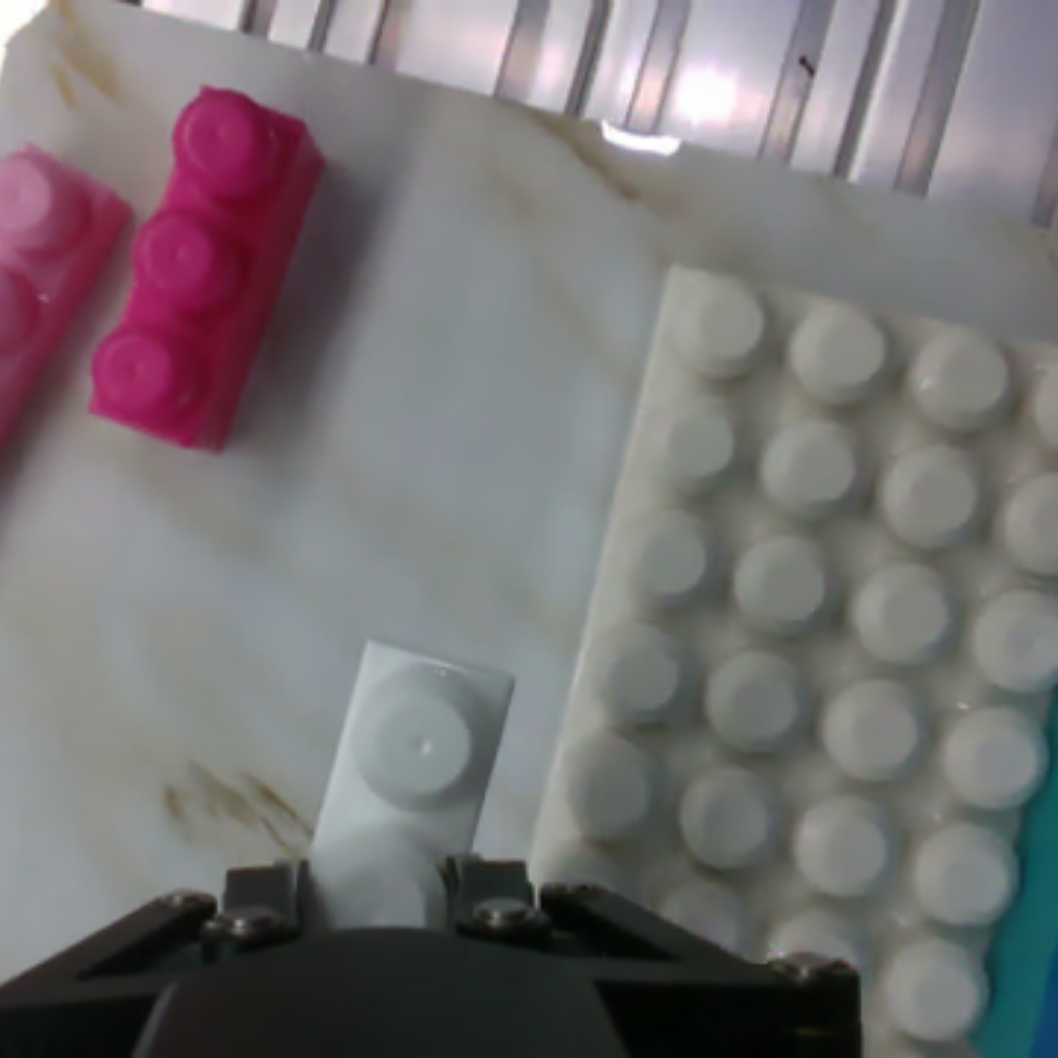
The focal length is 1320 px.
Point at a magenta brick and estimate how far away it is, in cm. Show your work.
Location: (210, 265)
Edge pixels: (149, 432), (263, 108)
Span in the image = sqrt((263 - 149)^2 + (432 - 108)^2) = 343 px
True span ≈ 8.9 cm
Distance from the camera = focal length * true span / span in the image = 1320 * 8.9 / 343 = 34.3 cm
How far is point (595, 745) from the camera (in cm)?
35.6
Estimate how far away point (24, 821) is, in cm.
40.6
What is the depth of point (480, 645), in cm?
39.5
